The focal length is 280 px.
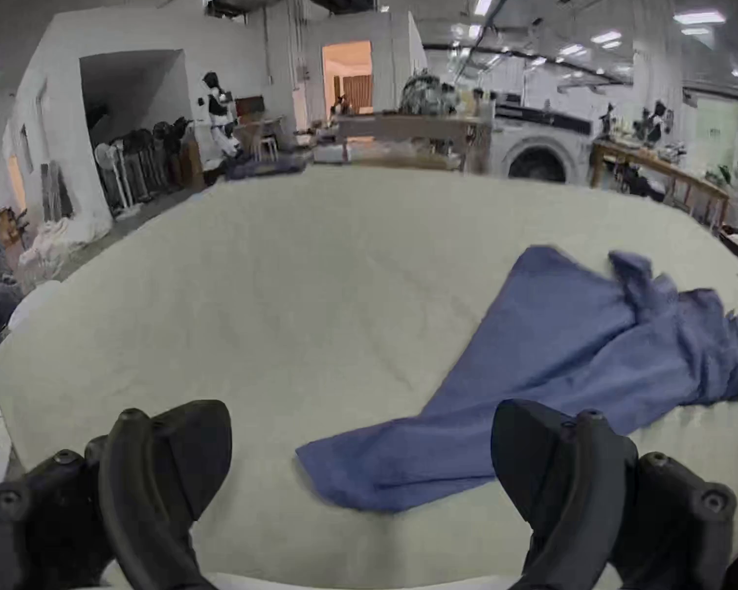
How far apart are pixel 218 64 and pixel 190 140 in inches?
63.86

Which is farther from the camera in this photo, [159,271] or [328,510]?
[159,271]

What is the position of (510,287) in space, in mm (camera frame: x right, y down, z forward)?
(199, -8, 360)

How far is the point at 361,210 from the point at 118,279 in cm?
53.5

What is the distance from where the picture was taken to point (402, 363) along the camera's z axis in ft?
0.892

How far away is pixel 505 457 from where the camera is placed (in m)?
0.088

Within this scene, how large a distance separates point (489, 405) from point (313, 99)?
268.93 inches

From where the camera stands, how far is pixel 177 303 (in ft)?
1.127

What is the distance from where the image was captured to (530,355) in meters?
0.266

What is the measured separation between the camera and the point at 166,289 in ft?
1.216

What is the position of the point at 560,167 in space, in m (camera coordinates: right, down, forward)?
(1.045, -0.657, 1.168)

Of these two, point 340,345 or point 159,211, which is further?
point 159,211

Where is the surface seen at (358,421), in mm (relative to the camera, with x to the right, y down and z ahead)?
(-8, 108, 223)

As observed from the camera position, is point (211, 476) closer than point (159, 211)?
Yes

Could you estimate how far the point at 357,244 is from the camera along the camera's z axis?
472mm

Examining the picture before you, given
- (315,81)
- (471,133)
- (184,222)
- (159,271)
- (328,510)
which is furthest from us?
(315,81)

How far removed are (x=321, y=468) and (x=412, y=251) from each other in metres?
0.350

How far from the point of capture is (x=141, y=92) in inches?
121.19

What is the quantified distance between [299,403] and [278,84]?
6479 millimetres

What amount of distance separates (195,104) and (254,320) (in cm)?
505.7

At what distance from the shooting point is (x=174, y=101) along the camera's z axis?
318.1cm

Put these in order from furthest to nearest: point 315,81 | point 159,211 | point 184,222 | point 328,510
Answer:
point 315,81 > point 159,211 > point 184,222 > point 328,510

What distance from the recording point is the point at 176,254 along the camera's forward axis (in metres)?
0.458
